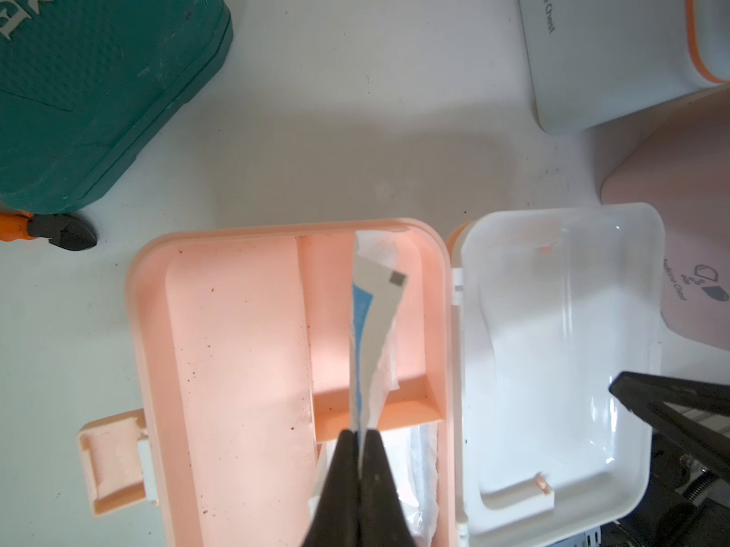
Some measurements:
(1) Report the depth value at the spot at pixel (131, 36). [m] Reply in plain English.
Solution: The scene depth at the spot at pixel (131, 36) is 0.185 m.
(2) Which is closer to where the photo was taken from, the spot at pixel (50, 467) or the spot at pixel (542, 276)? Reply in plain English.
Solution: From the camera's viewpoint, the closer of the spot at pixel (50, 467) and the spot at pixel (542, 276) is the spot at pixel (542, 276).
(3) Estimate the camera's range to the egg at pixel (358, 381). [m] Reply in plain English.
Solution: I don't see the egg anywhere in the frame.
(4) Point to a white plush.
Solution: I can't find the white plush in this picture.
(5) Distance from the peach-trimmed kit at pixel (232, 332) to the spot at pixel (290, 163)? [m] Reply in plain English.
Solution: In the real scene, the spot at pixel (290, 163) and the peach-trimmed kit at pixel (232, 332) are separated by 0.149 m, point to point.
